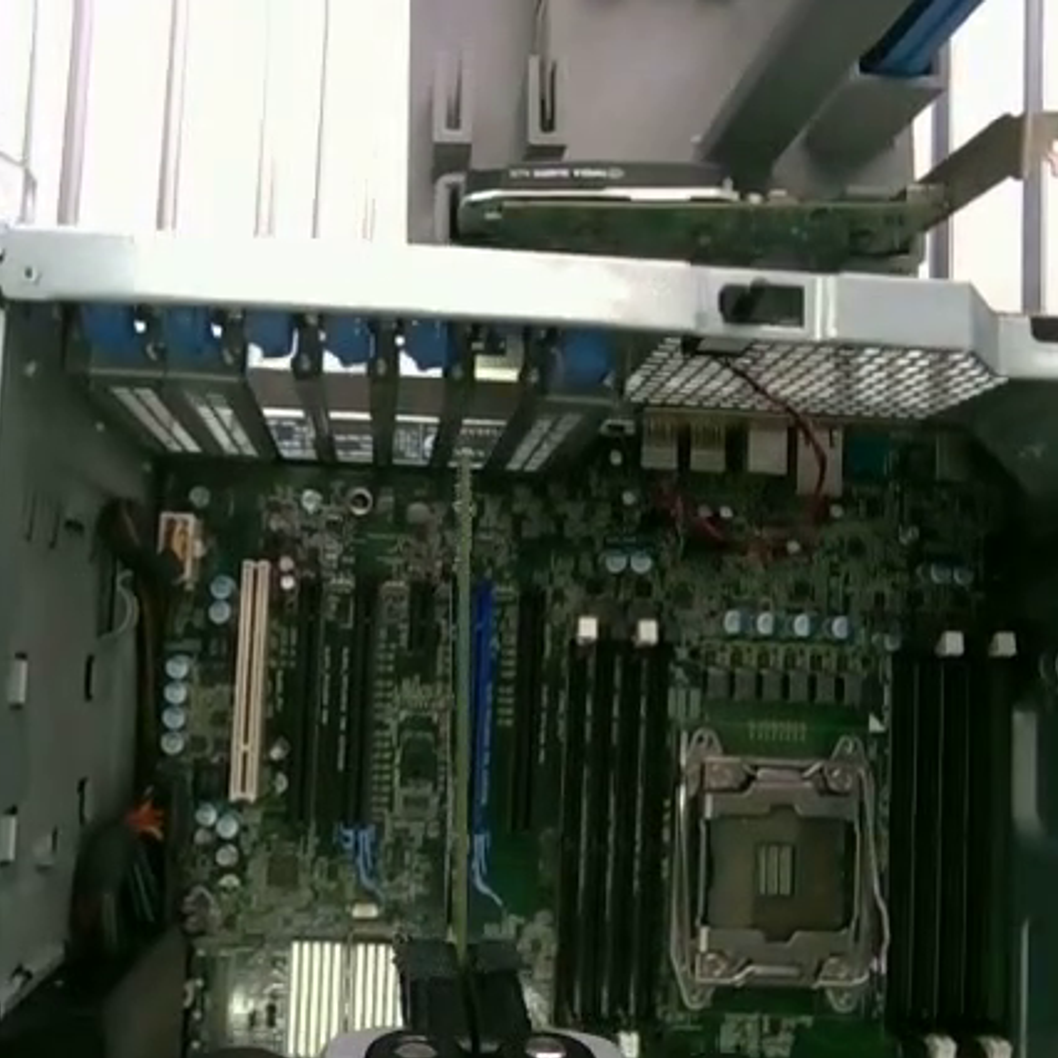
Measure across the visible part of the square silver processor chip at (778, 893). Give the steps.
Actual size ~ 8.4 cm
Endpoints: (778, 758), (778, 987)
Size in pixels = 987 - 758 = 229 px
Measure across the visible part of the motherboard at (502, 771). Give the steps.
Actual size ~ 31.4 cm
Endpoints: (160, 760), (997, 788)
Size in pixels = sqrt((997 - 160)**2 + (788 - 760)**2) = 837 px
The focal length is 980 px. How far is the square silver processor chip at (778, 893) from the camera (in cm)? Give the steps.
Distance from the camera = focal length * actual size / size in pixels = 980 * 8.4 / 229 = 35.9 cm
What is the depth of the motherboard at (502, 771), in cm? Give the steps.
Distance from the camera = focal length * actual size / size in pixels = 980 * 31.4 / 837 = 36.8 cm
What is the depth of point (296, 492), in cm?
36.7
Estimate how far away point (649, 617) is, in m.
0.358
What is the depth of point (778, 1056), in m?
0.359
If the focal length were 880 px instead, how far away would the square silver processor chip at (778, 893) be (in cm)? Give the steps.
Distance from the camera = focal length * actual size / size in pixels = 880 * 8.4 / 229 = 32.3 cm
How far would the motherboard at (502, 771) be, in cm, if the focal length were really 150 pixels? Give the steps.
Distance from the camera = focal length * actual size / size in pixels = 150 * 31.4 / 837 = 5.6 cm
